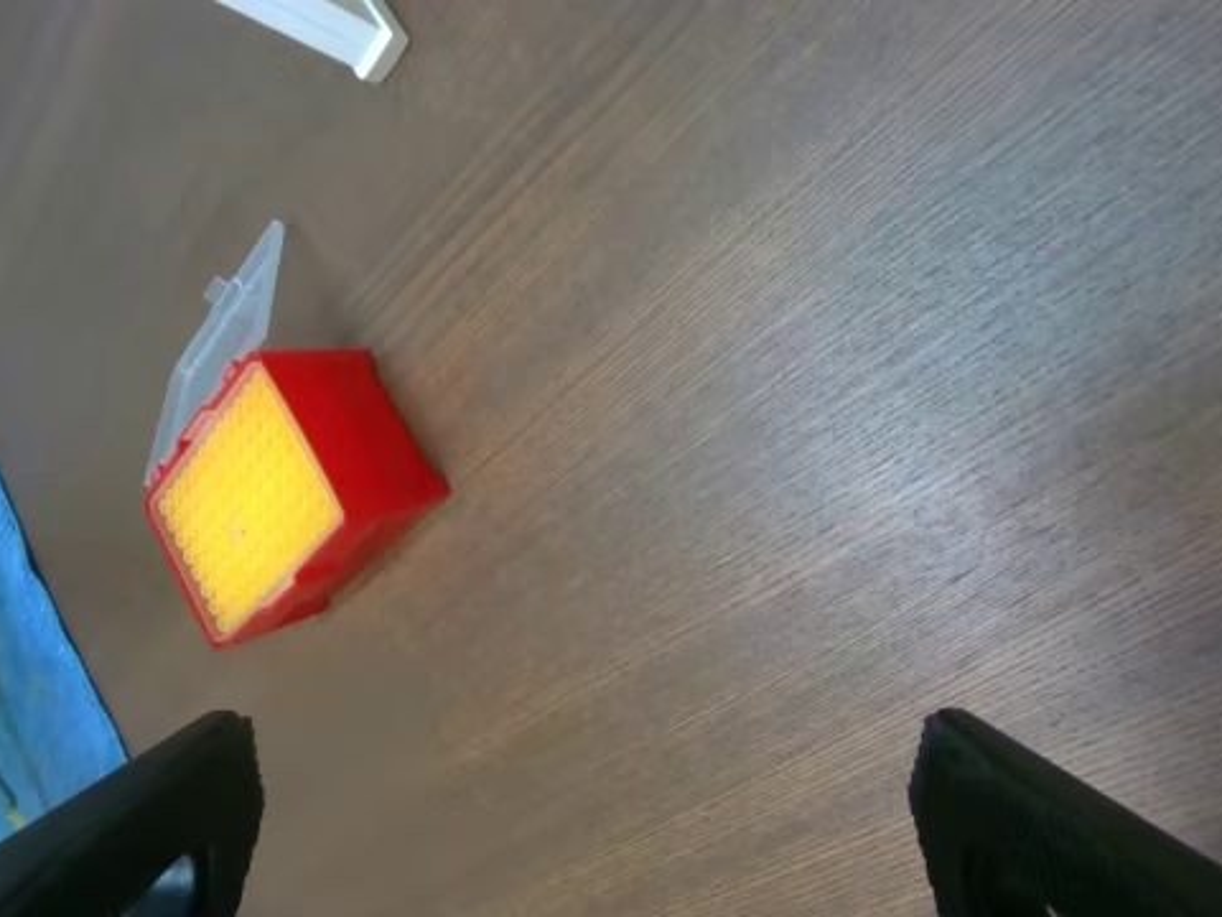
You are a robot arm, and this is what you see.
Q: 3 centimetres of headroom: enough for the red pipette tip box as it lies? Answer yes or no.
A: no
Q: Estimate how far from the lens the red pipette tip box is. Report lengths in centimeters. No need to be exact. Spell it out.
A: thirty-three centimetres
